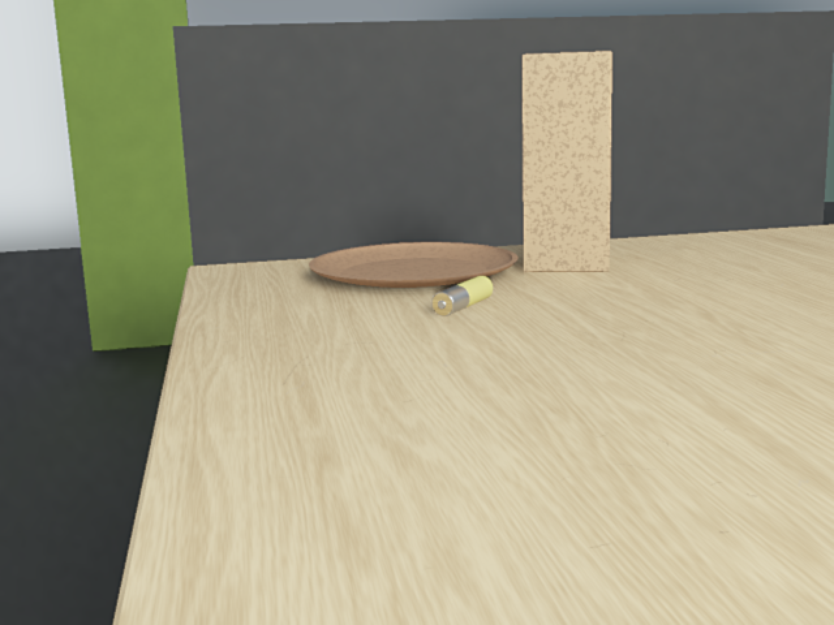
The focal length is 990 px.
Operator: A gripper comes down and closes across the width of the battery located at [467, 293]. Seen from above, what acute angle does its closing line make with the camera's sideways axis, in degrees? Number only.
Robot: 31
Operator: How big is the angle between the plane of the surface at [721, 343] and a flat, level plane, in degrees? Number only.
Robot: 0
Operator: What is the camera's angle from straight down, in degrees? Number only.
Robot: 77
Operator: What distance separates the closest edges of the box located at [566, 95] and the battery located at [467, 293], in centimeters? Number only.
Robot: 9
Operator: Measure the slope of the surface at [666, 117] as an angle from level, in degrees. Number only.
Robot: 90
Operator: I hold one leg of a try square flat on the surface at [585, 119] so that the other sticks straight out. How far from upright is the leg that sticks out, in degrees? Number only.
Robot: 90
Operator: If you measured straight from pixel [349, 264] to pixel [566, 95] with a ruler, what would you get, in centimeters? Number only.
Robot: 19
